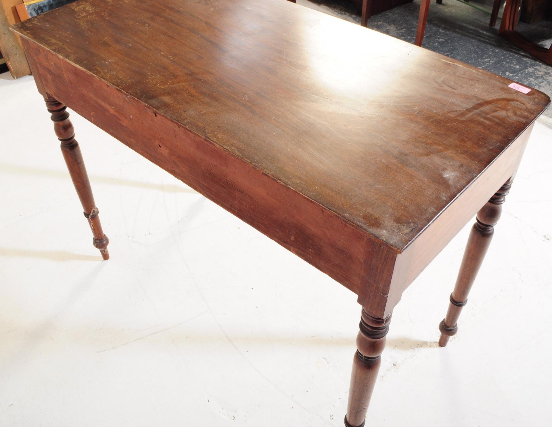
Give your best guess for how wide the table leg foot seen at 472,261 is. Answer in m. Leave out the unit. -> 0.05
